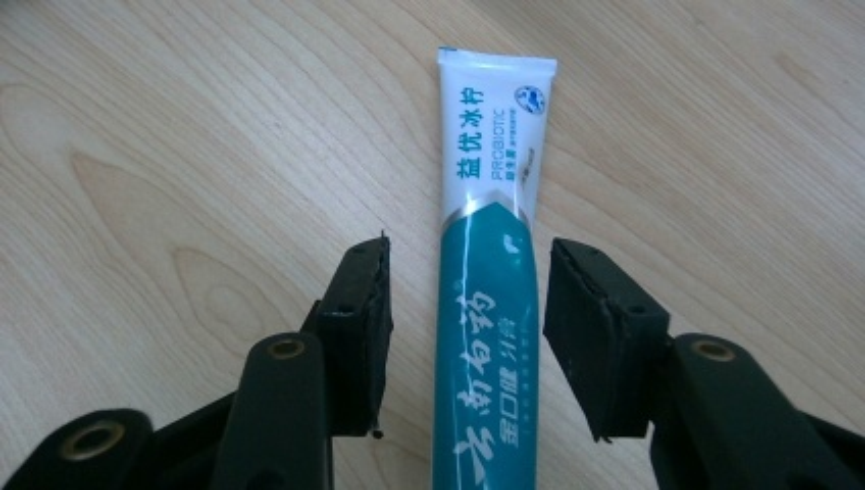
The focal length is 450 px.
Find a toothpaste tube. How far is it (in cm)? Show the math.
Pixel: (494, 86)
Edges: (442, 268), (536, 269)
Apparent span = √((536 - 442)² + (269 - 268)²) = 94 px
Real span ≈ 3.1 cm
Depth = focal length · real span / apparent span = 450 · 3.1 / 94 = 14.8 cm
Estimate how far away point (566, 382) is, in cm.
15.7
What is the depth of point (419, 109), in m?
0.18
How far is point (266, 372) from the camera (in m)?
0.06
